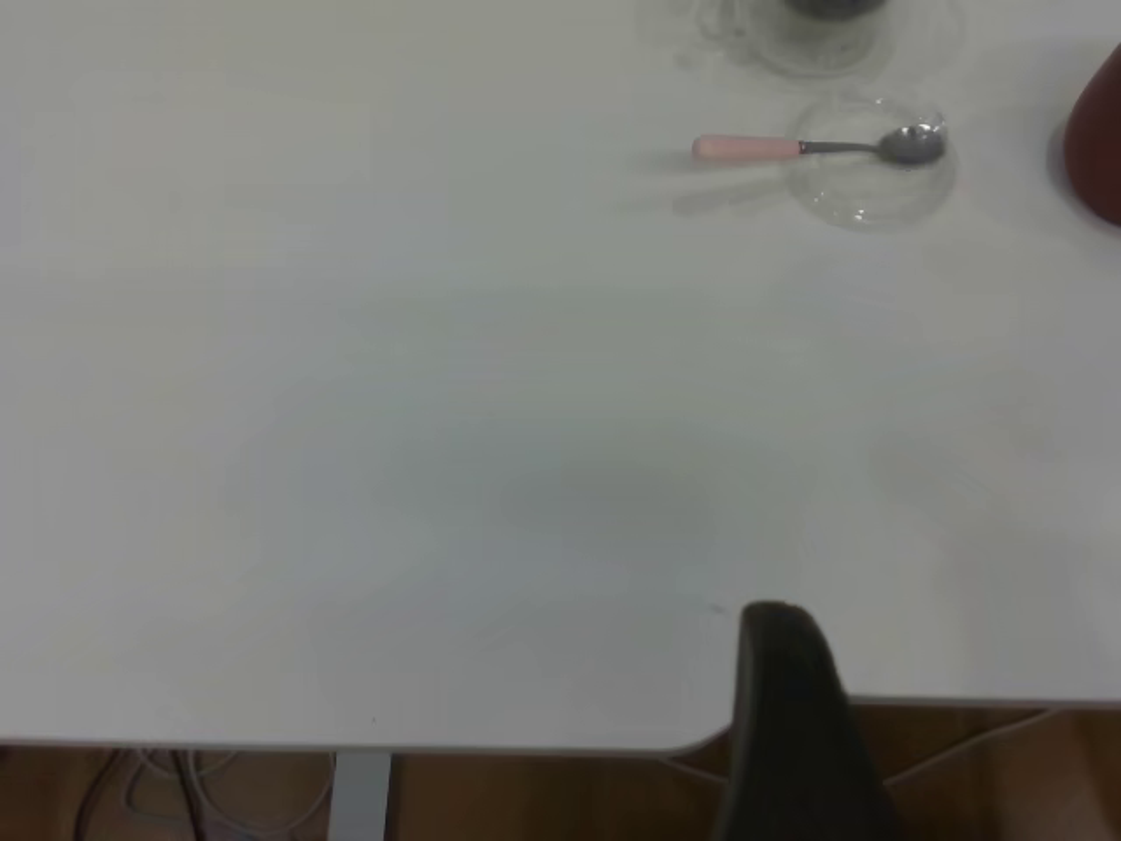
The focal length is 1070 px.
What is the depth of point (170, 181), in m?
0.569
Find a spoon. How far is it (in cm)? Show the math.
Position in the image: (913, 144)
Edges: (692, 145), (944, 145)
Span in pixels = 944 - 692 = 252 px
Physical span ~ 13.3 cm
Distance from the camera = focal length * physical span / span in pixels = 1070 * 13.3 / 252 = 56.5 cm
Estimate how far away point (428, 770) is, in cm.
123.8
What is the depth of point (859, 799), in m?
0.085
